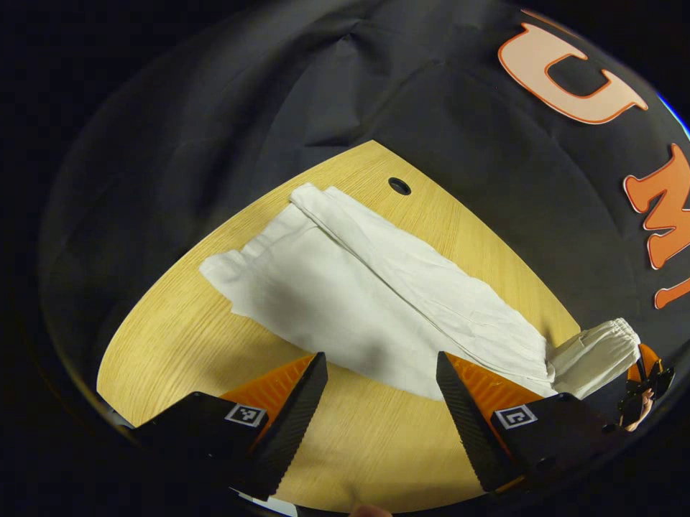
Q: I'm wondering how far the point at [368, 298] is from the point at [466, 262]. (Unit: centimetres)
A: The direct distance between the point at [466, 262] and the point at [368, 298] works out to 24.8 centimetres.
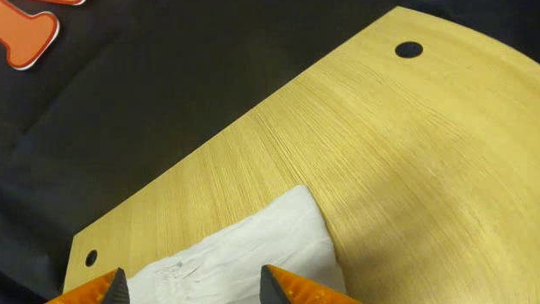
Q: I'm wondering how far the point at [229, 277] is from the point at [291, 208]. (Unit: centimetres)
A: The direct distance between the point at [291, 208] and the point at [229, 277] works out to 12.1 centimetres.
